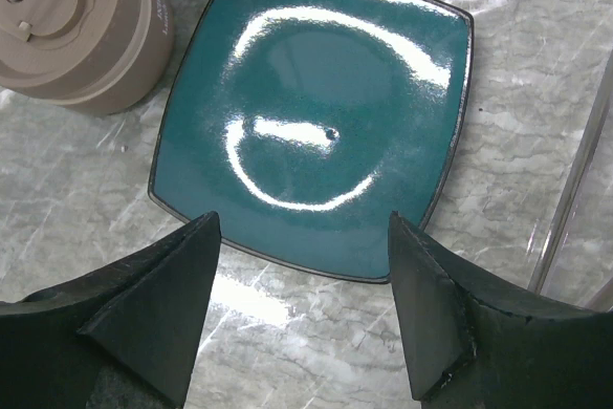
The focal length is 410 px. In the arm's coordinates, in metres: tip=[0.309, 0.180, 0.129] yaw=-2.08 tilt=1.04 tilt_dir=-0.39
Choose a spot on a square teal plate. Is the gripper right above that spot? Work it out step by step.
Square teal plate: pixel (308, 102)
Where the gripper would land: (343, 228)
Gap right in the picture ≈ -0.023 m
Gap up in the picture ≈ 0.080 m
Picture right, in the arm's axes = (cos(yaw), sin(yaw)) = (cos(-2.08), sin(-2.08)) = (-0.487, -0.873)
Picture up, in the arm's axes = (-sin(yaw), cos(yaw)) = (0.873, -0.487)
Move = gap right × picture right + gap up × picture up = -0.023 × (-0.487, -0.873) + 0.080 × (0.873, -0.487) = (0.081, -0.019) m
Goal = tip + move = (0.309, 0.180) + (0.081, -0.019) = (0.390, 0.161) m
Distance to move = √(0.081² + (-0.019)²) = 0.083 m
Lined up (within 0.02 m)? 0.083 ≥ 0.02, so no
